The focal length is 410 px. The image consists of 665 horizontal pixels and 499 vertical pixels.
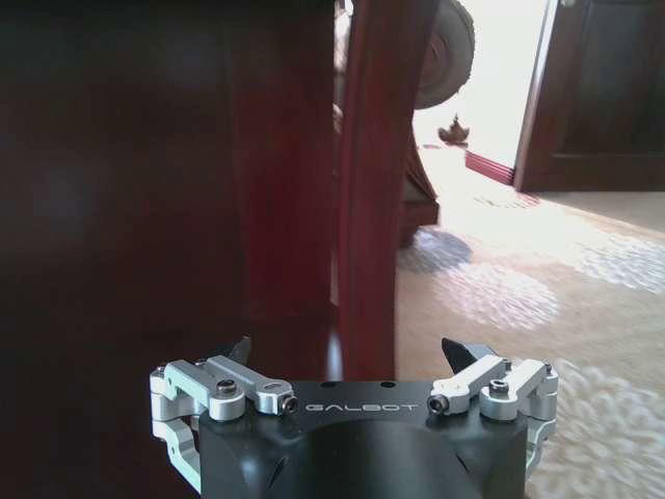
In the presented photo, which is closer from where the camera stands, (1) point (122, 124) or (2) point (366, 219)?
(2) point (366, 219)

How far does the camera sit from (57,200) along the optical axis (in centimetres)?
68.1

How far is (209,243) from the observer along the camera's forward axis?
0.77 meters

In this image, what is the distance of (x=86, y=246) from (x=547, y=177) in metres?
1.86

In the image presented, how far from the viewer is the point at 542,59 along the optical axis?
165.5cm

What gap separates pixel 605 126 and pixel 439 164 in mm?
823

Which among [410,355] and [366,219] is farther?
[410,355]

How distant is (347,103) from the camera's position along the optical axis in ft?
1.21

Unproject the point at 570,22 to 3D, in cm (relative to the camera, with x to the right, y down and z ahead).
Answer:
(95.3, -90.5, 157.8)

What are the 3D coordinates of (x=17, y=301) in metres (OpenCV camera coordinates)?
(-0.544, 0.087, 0.702)

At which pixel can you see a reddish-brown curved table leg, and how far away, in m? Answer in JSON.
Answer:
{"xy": [372, 187], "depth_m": 0.407}

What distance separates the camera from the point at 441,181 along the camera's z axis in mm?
2039

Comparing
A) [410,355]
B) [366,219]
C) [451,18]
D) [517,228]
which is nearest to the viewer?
[366,219]

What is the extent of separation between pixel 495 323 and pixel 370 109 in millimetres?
758

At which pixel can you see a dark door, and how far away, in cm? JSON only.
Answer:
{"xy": [603, 93], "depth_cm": 169.9}

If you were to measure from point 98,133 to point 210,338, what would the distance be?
0.42 m

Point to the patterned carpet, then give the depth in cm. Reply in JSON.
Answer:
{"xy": [541, 300], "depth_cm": 105.2}

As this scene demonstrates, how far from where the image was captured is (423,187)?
3.999ft

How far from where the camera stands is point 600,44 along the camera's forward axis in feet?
5.30

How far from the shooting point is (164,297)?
2.568 feet
